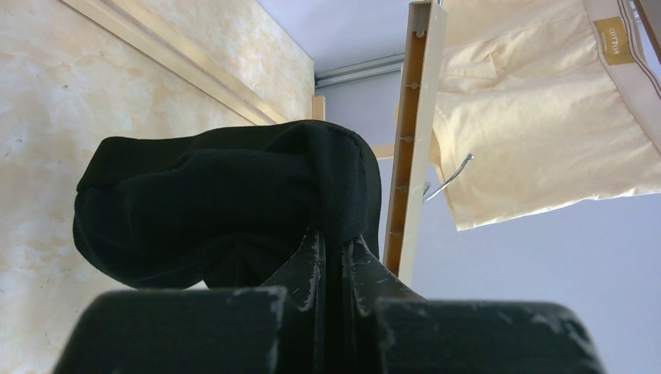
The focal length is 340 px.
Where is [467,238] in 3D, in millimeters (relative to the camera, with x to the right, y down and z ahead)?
(249, 97, 637)

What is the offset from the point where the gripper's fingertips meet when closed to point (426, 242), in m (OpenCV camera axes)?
(0.178, 0.090, 0.514)

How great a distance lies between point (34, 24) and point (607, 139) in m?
0.469

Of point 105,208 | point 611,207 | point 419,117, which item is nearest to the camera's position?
point 105,208

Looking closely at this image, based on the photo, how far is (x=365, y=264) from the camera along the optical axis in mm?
96

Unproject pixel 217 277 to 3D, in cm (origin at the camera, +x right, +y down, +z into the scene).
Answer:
(-5.0, 3.9, 14.3)

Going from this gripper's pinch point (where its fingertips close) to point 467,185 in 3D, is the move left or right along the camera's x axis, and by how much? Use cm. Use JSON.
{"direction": "right", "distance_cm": 12.8}

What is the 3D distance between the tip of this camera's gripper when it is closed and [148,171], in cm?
9.1

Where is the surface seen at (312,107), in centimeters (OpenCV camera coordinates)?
(-4.9, -16.3, 69.0)

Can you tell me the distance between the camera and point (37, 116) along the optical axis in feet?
0.765

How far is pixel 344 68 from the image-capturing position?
74.7 cm

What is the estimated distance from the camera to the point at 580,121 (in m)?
0.311

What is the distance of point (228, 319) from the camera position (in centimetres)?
3.2

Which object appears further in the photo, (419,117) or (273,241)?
(419,117)

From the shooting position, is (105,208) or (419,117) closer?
(105,208)

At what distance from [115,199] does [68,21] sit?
209mm

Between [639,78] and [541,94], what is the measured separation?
0.079m

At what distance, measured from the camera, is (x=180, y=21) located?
369mm

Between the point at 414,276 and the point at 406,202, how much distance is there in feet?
1.715

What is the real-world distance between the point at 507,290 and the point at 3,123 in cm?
69.0

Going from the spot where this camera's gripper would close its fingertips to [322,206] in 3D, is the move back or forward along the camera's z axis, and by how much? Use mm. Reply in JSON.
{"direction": "back", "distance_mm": 29}

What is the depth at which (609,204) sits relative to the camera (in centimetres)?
56.1

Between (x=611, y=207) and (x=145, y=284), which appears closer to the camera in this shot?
(x=145, y=284)

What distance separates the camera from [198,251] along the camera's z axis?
0.141 m

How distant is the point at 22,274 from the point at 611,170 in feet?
1.508

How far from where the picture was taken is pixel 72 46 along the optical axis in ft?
0.852

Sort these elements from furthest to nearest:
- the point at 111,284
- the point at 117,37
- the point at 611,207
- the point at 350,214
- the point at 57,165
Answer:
1. the point at 611,207
2. the point at 117,37
3. the point at 111,284
4. the point at 57,165
5. the point at 350,214
